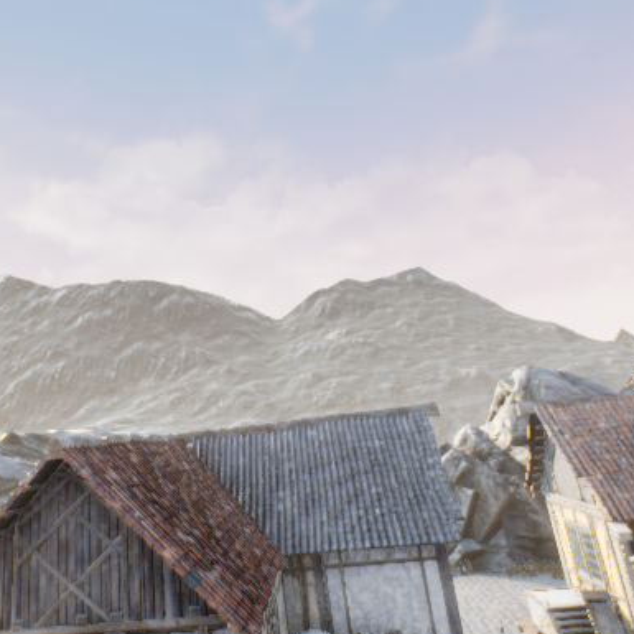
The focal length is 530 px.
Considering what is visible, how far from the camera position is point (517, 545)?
22.5 m

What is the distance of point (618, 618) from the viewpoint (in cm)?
1488

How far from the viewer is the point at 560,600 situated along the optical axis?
1601 cm

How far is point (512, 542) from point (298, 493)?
11.9 meters

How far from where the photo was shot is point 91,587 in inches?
349

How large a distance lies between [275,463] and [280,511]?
1435 millimetres

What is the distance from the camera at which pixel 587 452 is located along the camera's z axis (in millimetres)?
15900

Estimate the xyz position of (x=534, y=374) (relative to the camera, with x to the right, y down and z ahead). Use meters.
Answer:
(9.42, 2.49, 25.50)

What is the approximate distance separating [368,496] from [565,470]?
6.30 m

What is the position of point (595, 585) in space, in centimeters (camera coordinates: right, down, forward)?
(731, 719, 1626)

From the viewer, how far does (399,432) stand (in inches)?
628

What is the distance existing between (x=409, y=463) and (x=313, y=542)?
3.37 meters

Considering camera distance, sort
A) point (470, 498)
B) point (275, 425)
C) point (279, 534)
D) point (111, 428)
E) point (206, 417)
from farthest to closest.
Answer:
point (206, 417) > point (111, 428) > point (470, 498) > point (275, 425) > point (279, 534)

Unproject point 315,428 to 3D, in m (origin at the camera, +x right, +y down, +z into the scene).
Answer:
(-0.21, 3.30, 16.18)

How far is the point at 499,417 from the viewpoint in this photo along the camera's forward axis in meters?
25.5

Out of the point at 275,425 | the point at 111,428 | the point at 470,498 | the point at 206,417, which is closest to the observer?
the point at 275,425

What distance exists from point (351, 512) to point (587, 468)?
6.38 metres

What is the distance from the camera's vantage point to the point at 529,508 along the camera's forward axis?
22753 millimetres

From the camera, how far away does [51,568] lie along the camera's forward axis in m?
8.89

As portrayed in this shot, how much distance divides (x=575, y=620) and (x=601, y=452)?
425 centimetres

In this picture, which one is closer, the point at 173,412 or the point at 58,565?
the point at 58,565

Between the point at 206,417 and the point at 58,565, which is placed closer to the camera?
the point at 58,565

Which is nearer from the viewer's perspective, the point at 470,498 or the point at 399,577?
the point at 399,577
